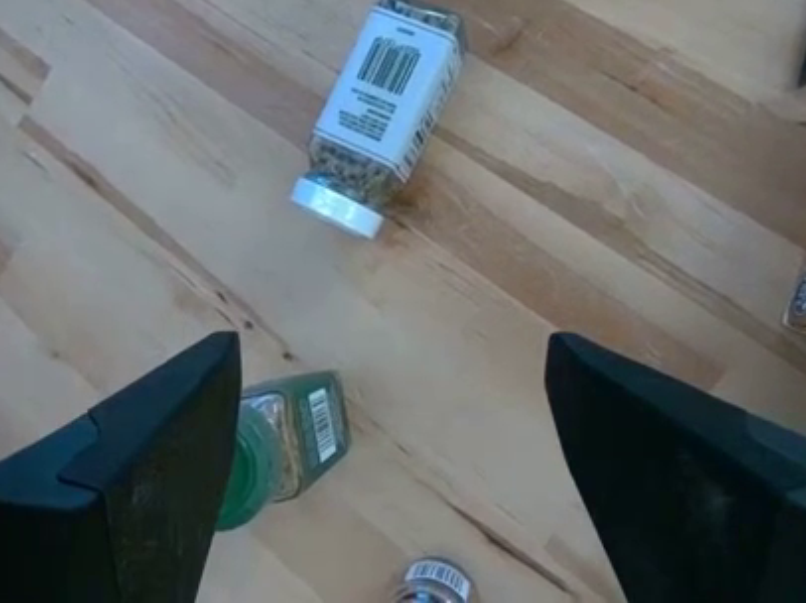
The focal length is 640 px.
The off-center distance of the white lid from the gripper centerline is 0.7 cm left.
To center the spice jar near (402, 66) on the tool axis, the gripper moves 1.8 cm right and 3.1 cm up.
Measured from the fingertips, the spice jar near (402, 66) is 20.1 cm away.
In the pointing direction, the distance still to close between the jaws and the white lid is 17.9 cm.
